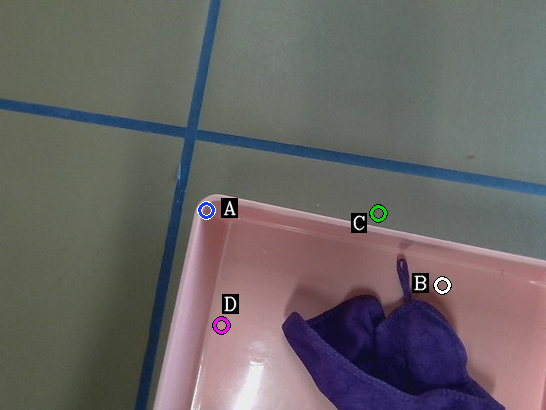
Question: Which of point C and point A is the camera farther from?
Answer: The more distant is point C.

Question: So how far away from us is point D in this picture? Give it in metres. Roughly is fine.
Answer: Its depth is about 0.35 metres.

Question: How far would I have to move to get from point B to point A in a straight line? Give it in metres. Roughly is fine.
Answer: Roughly 0.23 metres.

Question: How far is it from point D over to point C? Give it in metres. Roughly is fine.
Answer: Approximately 0.17 metres.

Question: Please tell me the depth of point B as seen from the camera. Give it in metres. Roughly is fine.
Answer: Roughly 0.35 metres from the viewpoint.

